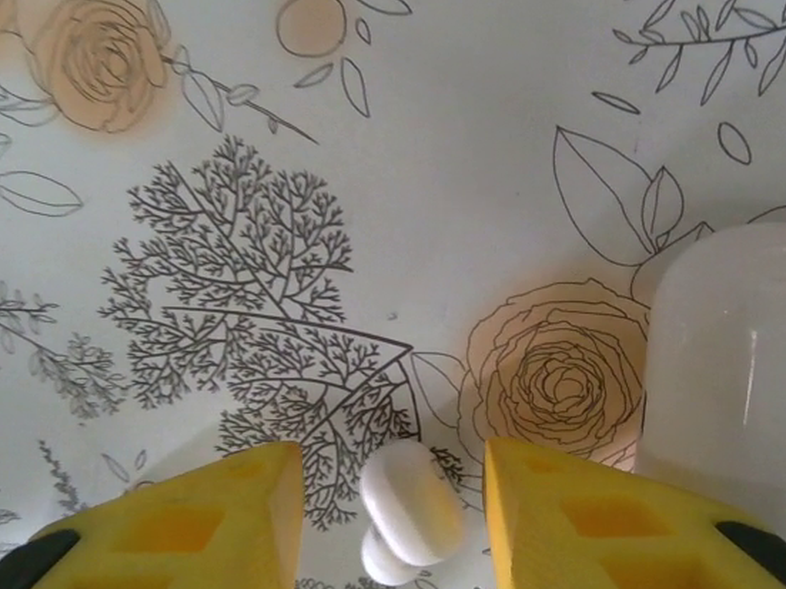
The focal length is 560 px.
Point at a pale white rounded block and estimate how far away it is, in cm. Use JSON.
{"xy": [746, 382], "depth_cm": 8.6}
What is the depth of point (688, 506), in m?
0.066
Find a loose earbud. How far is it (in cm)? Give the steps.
Location: (411, 499)
Endpoints: (366, 514), (462, 510)
Span in pixels = √((462 - 366)² + (514 - 510)²) = 96 px
Real span ≈ 1.8 cm
Depth = focal length · real span / span in pixels = 560 · 1.8 / 96 = 10.5 cm
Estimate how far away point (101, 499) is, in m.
0.122
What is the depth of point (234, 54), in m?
0.100
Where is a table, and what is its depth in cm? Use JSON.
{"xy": [497, 83], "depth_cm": 9.2}
